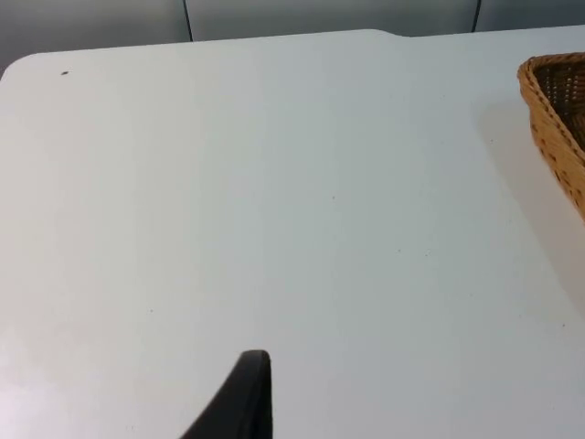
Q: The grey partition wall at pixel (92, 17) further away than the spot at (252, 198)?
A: yes
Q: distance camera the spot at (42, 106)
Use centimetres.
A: 67.2 cm
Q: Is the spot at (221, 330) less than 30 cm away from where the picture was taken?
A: no
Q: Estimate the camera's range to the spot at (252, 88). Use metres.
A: 0.682 m
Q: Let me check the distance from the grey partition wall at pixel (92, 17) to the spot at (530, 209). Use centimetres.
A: 63.0 cm
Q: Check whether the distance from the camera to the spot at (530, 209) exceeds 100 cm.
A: no
